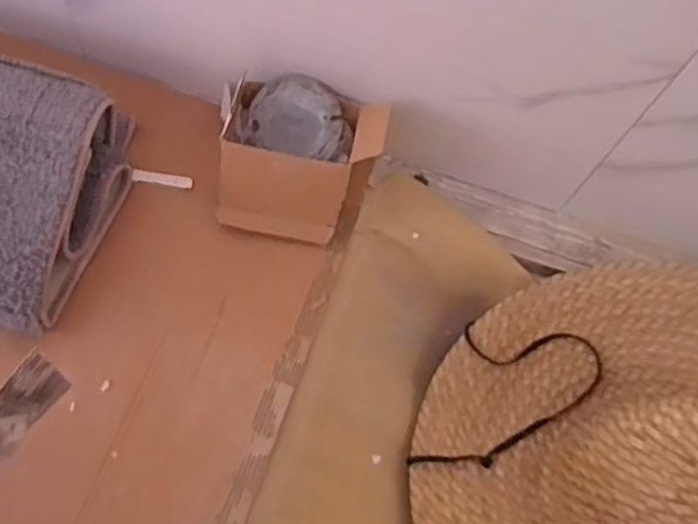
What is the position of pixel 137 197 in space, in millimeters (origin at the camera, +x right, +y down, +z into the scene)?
(-244, -75, 732)

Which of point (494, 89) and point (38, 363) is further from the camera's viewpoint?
point (494, 89)

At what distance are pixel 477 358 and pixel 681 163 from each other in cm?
27.8

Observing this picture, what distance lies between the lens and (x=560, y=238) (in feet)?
2.628

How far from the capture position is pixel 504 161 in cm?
72.4

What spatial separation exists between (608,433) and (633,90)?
11.78 inches

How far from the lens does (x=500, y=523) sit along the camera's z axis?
2.340ft

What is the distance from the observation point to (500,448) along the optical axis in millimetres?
757

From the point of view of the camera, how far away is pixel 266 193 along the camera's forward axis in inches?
27.43

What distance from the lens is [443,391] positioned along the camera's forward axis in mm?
762

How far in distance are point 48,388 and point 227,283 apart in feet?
0.982

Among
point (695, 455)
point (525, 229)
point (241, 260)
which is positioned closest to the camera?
point (695, 455)

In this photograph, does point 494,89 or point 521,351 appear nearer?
point 494,89

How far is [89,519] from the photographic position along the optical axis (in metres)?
0.620

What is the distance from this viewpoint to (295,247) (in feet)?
2.421

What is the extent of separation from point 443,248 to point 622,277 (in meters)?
0.183

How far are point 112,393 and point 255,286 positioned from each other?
0.181 m

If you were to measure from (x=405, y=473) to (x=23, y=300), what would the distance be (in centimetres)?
42.0

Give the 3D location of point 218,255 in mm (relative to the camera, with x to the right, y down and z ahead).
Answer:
(-146, -9, 726)

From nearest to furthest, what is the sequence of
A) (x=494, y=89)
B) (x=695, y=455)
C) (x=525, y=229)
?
1. (x=695, y=455)
2. (x=494, y=89)
3. (x=525, y=229)

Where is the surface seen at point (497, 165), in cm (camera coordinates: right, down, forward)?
(15.0, -10.6, 72.9)

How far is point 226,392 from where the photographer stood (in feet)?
2.206
